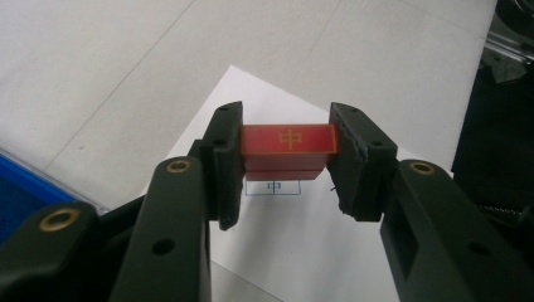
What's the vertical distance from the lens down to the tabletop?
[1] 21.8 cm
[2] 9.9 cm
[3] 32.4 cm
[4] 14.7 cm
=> [4]
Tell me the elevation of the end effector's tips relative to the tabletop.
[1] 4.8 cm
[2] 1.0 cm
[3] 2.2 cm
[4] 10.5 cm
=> [1]
